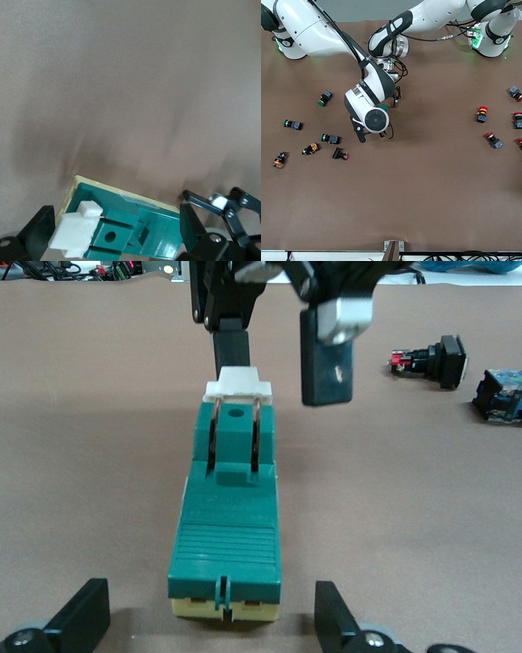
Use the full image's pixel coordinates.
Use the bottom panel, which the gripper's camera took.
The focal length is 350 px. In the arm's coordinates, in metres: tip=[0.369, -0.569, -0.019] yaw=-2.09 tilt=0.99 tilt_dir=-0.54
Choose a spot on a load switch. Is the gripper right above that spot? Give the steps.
Load switch: pixel (227, 519)
Spot straight below the gripper: (212, 600)
Offset right in the image ≈ 0.007 m
Offset up in the image ≈ 0.016 m
Image right, in the arm's axes = (cos(yaw), sin(yaw)) = (cos(-2.09), sin(-2.09)) = (-0.496, -0.868)
Image up, in the arm's axes = (-sin(yaw), cos(yaw)) = (0.868, -0.496)
Move = offset right × image right + offset up × image up = 0.007 × (-0.496, -0.868) + 0.016 × (0.868, -0.496) = (0.010, -0.014) m
New position = tip + move = (0.369, -0.569) + (0.010, -0.014) = (0.379, -0.583) m
Distance to move = √(0.010² + (-0.014)²) = 0.017 m
Lined up (within 0.02 m)? 0.017 < 0.02, so yes
